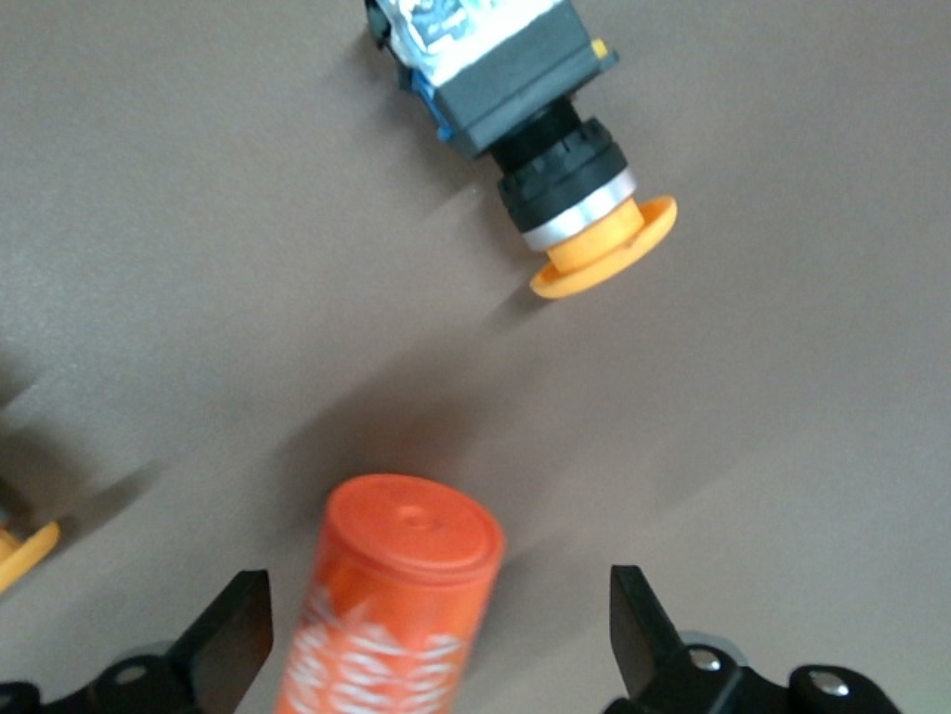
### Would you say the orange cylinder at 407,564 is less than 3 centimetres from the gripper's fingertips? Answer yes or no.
No.

